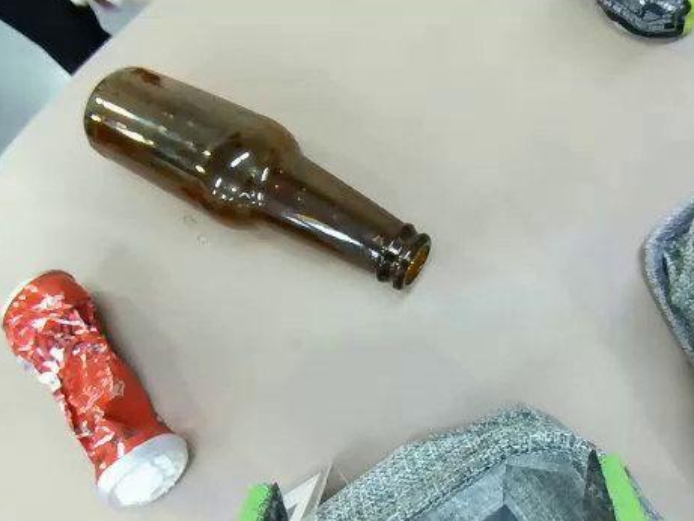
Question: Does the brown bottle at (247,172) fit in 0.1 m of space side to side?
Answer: yes

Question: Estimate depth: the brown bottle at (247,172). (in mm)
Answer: 221 mm

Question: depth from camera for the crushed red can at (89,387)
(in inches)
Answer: 9.7 in

